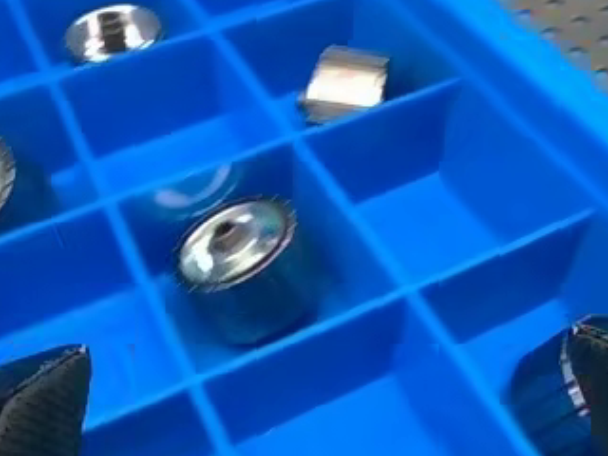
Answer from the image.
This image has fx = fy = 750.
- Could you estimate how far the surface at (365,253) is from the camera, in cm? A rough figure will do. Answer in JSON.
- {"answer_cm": 18}
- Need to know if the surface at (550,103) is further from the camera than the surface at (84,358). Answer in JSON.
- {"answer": true}
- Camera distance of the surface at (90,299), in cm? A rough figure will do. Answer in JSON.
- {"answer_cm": 20}
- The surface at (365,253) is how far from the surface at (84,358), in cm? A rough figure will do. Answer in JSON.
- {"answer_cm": 9}
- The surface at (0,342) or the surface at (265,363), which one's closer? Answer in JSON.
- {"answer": "surface at (265,363)"}
